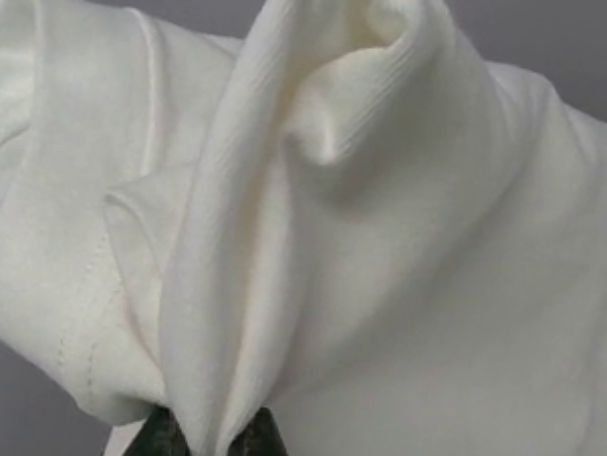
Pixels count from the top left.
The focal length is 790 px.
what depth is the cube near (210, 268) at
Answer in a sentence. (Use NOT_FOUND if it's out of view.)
NOT_FOUND
Where along the depth axis is the white t-shirt near (424, 247), counting from the camera? Tell me briefly. (Use NOT_FOUND if it's out of view.)
0.167 meters, roughly.
